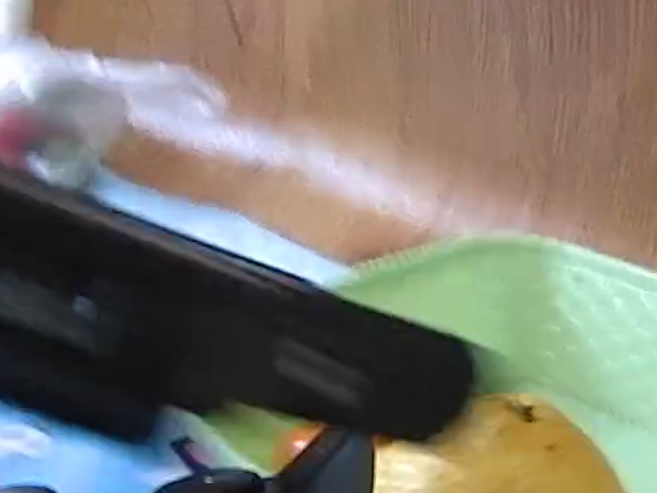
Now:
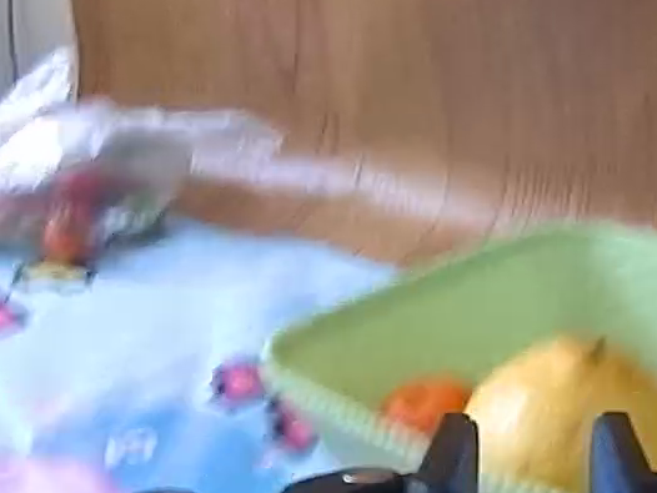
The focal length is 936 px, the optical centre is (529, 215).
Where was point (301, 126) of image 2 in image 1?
[247, 88]
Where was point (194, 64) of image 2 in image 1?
[144, 7]
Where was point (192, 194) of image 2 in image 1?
[127, 147]
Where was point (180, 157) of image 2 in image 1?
[117, 108]
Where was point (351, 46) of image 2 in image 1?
[308, 7]
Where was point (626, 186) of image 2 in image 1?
[587, 195]
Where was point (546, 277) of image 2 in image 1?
[489, 293]
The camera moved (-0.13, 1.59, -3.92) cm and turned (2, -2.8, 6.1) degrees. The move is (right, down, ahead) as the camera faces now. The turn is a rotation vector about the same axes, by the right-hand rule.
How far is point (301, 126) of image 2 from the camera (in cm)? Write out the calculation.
Match in image 1: (247, 88)
Lens distortion: too large to triangulate
Depth ~ 57.5 cm
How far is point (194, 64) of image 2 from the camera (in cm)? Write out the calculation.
Match in image 1: (144, 7)
Lens distortion: too large to triangulate
Depth ~ 62.6 cm
